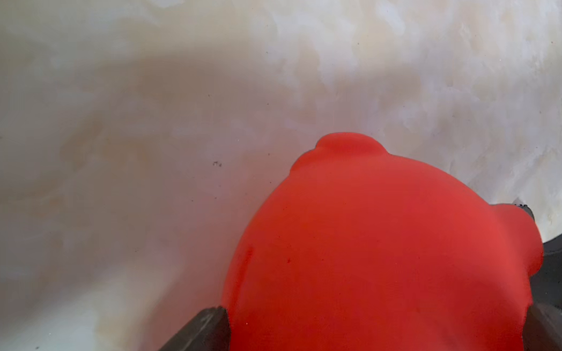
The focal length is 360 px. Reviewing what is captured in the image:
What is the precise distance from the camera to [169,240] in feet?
0.499

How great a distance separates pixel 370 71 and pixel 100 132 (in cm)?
13.0

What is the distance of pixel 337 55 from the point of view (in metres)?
0.186

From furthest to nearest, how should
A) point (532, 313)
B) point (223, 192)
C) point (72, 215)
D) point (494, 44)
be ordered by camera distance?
1. point (494, 44)
2. point (223, 192)
3. point (72, 215)
4. point (532, 313)

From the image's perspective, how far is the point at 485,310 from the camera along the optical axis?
86 mm

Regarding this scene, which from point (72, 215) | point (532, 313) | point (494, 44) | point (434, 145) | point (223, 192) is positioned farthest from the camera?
point (494, 44)

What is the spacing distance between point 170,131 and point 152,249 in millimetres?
41

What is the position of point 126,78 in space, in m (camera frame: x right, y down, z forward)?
(-0.053, -0.034, 0.145)

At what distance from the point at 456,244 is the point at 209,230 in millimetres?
99

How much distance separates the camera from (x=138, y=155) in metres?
0.147

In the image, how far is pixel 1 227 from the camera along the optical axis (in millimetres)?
132

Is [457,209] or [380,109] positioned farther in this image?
[380,109]

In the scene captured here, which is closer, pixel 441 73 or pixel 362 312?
pixel 362 312

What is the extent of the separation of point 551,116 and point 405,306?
0.335 metres

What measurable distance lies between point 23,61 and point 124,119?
0.031 metres

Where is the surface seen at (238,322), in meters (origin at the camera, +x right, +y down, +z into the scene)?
(-0.009, 0.034, 0.103)

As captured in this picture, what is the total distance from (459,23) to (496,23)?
5.6 centimetres

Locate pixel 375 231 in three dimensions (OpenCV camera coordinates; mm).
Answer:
(25, 14, 94)

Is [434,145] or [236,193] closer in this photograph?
[236,193]

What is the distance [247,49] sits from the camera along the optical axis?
16.4cm

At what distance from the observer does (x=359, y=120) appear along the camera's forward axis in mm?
192

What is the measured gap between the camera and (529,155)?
0.920ft

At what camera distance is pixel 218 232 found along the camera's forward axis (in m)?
0.160
